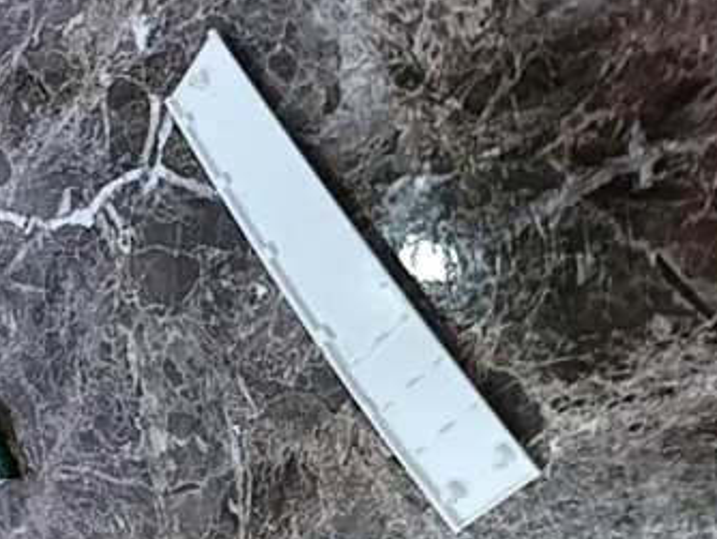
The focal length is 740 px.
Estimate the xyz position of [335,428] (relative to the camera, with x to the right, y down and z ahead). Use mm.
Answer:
(-6, 42, 195)

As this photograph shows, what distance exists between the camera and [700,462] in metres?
0.137

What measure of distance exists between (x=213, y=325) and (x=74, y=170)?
93 millimetres

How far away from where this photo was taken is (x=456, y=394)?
0.170m

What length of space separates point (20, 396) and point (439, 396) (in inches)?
8.71

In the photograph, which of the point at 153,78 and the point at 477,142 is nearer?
the point at 477,142

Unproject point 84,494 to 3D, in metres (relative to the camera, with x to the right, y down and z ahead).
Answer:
(-0.115, 0.093, 0.283)

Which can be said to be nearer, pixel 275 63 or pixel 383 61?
pixel 383 61

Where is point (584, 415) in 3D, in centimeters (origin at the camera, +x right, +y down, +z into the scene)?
(4.8, 3.2, 15.2)

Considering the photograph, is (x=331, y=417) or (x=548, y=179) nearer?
(x=548, y=179)

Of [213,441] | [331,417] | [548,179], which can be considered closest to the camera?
[548,179]

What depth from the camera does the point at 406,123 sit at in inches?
6.78

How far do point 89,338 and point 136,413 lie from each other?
0.036 meters

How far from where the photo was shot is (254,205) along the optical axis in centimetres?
20.3

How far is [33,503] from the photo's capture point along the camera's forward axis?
0.316m

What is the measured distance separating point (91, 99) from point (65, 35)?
3.5 cm

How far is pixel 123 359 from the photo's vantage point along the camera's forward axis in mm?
252

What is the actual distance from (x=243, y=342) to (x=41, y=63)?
155 mm

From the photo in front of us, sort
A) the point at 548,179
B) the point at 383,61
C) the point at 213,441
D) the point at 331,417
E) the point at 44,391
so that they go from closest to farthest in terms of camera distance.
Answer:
the point at 548,179
the point at 383,61
the point at 331,417
the point at 213,441
the point at 44,391

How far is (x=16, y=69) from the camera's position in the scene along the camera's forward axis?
29.0 centimetres

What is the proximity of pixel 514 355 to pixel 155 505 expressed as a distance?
0.156 meters

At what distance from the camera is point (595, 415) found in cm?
15.0

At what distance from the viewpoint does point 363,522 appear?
192mm
